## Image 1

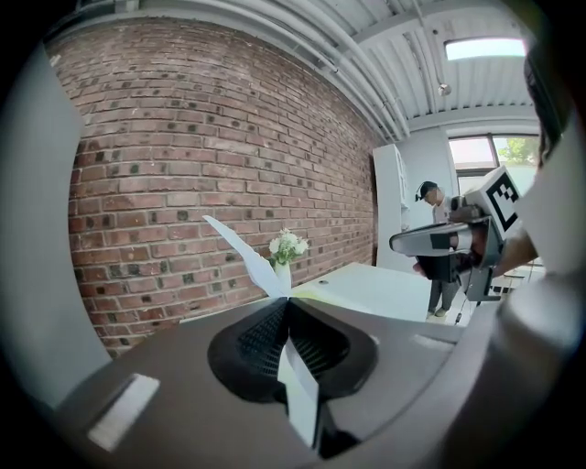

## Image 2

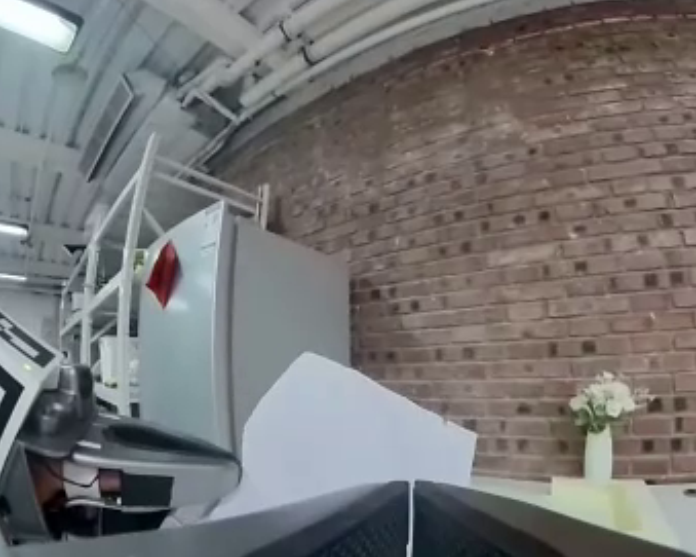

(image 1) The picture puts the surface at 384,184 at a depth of 1268 mm.
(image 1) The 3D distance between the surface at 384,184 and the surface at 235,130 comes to 1449 mm.
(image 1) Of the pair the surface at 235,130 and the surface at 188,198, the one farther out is the surface at 235,130.
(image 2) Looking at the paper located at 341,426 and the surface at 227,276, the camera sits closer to the paper located at 341,426.
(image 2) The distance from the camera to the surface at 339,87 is 1585 mm.
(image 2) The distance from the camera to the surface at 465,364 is 892 mm.
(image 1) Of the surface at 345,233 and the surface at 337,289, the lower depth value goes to the surface at 337,289.
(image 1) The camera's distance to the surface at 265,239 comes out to 627 mm.
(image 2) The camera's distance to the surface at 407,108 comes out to 1265 mm.
